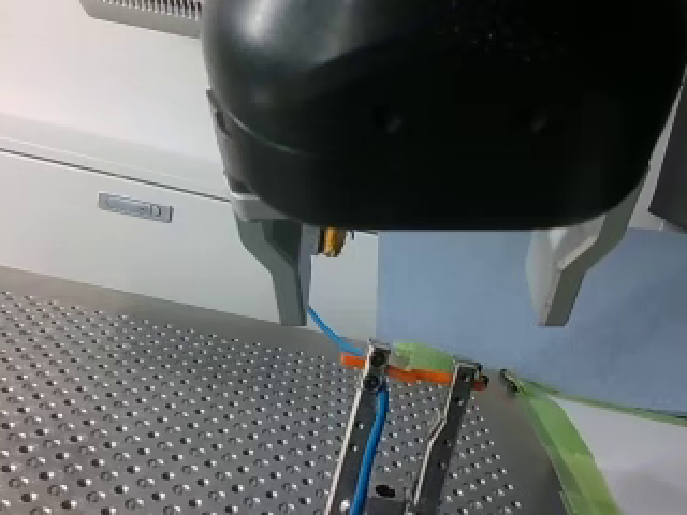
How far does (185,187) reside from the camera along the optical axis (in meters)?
1.09

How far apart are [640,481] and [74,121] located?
1.17 metres

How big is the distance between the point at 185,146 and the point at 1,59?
1.246 feet

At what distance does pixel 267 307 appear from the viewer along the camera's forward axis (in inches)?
44.21

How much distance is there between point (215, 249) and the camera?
43.57 inches

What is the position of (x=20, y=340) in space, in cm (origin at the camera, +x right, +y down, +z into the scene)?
(-24.3, 6.3, 50.4)

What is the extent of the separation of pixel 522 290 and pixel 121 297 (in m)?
0.52

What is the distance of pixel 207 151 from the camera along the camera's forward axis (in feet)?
4.17

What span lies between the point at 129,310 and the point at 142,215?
0.52 m

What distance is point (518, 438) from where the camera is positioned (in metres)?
0.52

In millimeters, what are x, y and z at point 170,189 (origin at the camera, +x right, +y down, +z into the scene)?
(-281, -110, 1085)

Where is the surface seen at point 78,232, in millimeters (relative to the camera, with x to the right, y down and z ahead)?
(-435, -40, 1101)

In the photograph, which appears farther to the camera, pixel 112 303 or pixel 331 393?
pixel 112 303

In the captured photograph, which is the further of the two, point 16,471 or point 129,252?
point 129,252

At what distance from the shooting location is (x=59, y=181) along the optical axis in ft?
3.56

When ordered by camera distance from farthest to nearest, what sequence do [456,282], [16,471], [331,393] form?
[456,282], [331,393], [16,471]

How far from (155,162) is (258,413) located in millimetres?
785

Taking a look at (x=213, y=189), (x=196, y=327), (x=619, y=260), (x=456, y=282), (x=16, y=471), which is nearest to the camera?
(x=16, y=471)

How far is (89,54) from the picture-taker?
1.26 metres

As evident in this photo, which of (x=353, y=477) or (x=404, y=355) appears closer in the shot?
(x=353, y=477)

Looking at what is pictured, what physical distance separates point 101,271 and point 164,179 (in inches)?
7.41

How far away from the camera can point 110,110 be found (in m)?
1.27

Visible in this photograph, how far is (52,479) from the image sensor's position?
35.4 cm
